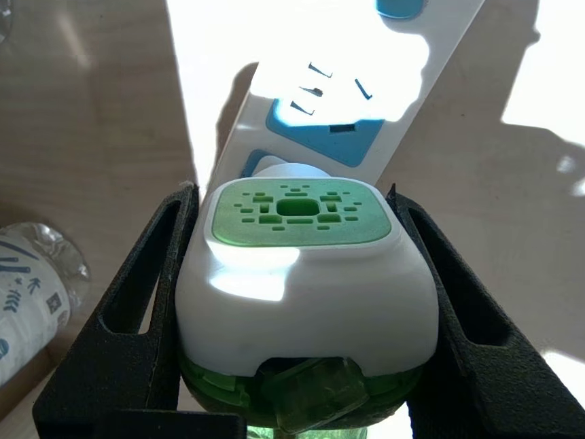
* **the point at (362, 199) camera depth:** 92 millimetres.
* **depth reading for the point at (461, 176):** 177 millimetres.
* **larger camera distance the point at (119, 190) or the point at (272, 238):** The point at (119, 190).
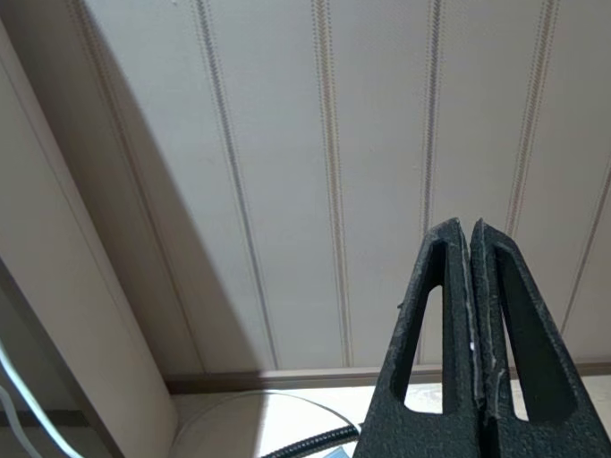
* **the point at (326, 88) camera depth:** 623 millimetres.
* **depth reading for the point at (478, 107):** 602 millimetres.
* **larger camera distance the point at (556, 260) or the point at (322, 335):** The point at (322, 335).
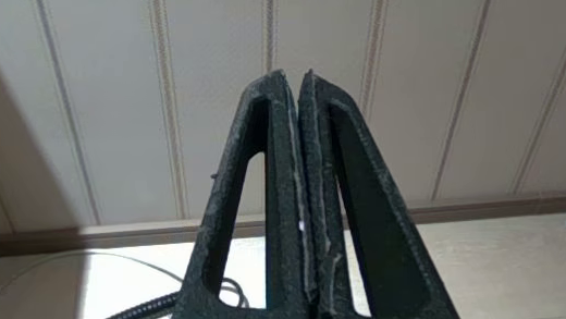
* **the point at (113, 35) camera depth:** 716 millimetres.
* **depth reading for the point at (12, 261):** 923 millimetres.
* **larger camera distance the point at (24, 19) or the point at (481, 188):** The point at (481, 188).
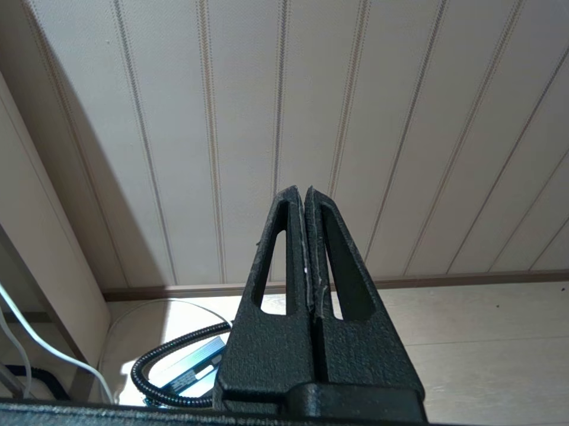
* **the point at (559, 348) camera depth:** 777 millimetres.
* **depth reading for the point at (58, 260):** 662 millimetres.
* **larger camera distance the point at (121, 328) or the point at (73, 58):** The point at (121, 328).
